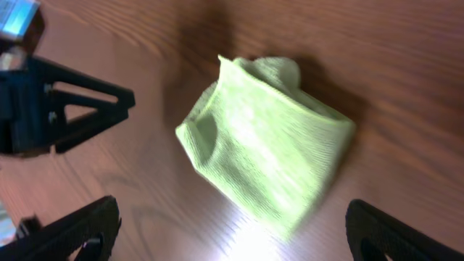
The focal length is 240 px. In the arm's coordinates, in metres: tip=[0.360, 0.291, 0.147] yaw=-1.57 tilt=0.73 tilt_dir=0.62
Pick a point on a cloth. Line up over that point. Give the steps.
Cloth: at (264, 167)
Spot straight below the gripper: (294, 190)
Error right in the image ≈ -0.027 m
Error up in the image ≈ 0.019 m
Image right, in the arm's axes = (cos(yaw), sin(yaw)) = (cos(-1.57), sin(-1.57)) = (0.001, -1.000)
Image up, in the arm's axes = (-sin(yaw), cos(yaw)) = (1.000, 0.001)
Move = error right * image right + error up * image up = -0.027 * (0.001, -1.000) + 0.019 * (1.000, 0.001) = (0.019, 0.027) m
Goal = tip + move = (0.360, 0.291) + (0.019, 0.027) = (0.379, 0.318) m
Length of the move = sqrt(0.019^2 + 0.027^2) = 0.033 m
Lined up already (within 0.02 m)? 0.033 >= 0.02, so no
